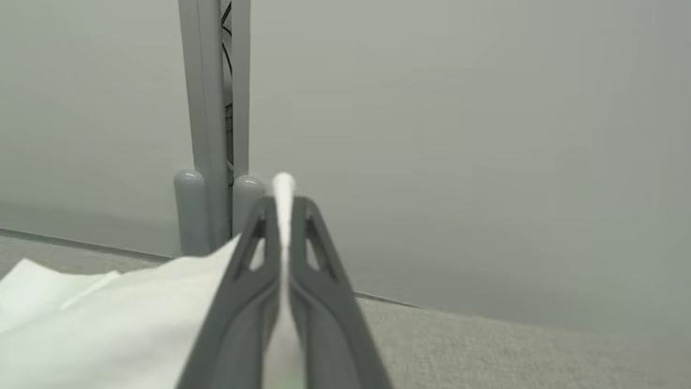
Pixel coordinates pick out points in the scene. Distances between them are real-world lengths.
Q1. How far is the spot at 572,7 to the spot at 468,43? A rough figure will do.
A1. 0.08 metres

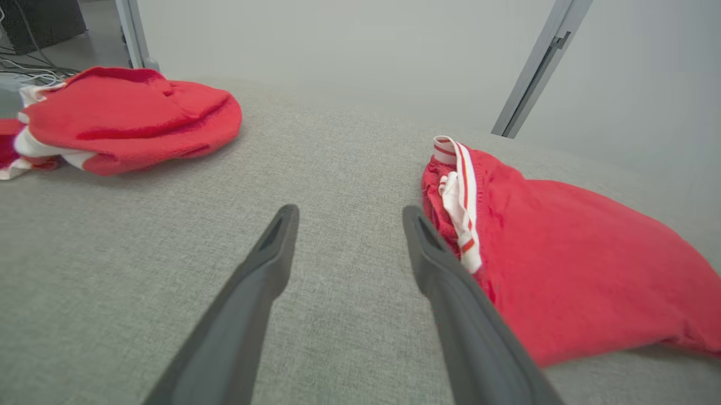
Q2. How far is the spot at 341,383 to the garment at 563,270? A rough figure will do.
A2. 0.16 metres

